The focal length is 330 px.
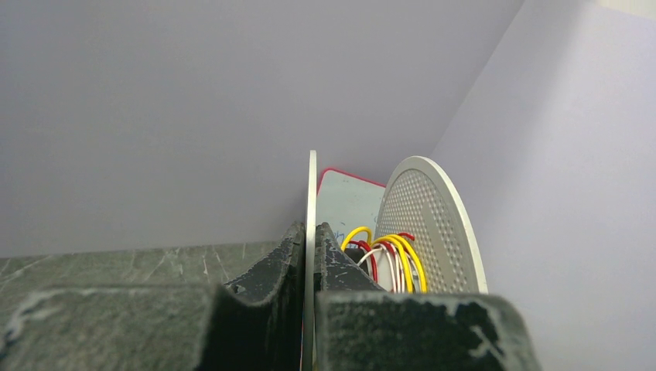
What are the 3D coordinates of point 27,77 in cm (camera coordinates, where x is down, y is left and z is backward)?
(-17.9, 48.9, -53.9)

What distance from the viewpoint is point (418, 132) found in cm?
101.4

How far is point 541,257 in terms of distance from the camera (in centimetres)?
79.6

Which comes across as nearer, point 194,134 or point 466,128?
point 194,134

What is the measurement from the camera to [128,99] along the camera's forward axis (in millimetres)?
622

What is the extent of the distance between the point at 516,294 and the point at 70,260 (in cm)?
107.1

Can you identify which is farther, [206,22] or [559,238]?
[559,238]

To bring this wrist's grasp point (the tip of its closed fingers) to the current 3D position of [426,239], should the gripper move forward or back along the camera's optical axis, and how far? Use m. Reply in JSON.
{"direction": "forward", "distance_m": 0.019}

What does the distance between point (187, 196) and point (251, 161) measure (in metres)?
0.174

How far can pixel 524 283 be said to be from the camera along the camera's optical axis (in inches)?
32.56

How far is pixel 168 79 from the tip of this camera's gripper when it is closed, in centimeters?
60.7

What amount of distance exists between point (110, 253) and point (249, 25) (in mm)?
617

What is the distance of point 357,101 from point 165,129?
0.454 m

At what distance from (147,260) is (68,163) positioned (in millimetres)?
289

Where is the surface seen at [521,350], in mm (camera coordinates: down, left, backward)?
(15, -18, -31)

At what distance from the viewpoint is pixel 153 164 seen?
0.721 m

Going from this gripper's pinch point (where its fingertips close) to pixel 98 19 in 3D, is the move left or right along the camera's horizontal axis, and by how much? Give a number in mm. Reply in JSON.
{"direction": "left", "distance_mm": 362}

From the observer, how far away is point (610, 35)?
2.278 ft

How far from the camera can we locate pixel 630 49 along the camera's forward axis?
0.668 metres

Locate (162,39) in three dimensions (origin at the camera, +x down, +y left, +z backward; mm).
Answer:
(-263, 291, -586)

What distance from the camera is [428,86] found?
0.921 m

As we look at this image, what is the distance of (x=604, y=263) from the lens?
69.3 cm

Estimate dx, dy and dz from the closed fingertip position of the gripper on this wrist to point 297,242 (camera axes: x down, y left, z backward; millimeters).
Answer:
(1, 4, 35)

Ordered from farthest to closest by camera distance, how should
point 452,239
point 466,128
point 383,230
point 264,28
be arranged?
point 466,128
point 264,28
point 383,230
point 452,239

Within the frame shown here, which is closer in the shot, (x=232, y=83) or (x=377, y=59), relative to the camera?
(x=232, y=83)

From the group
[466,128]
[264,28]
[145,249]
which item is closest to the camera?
[264,28]

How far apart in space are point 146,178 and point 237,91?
0.914ft
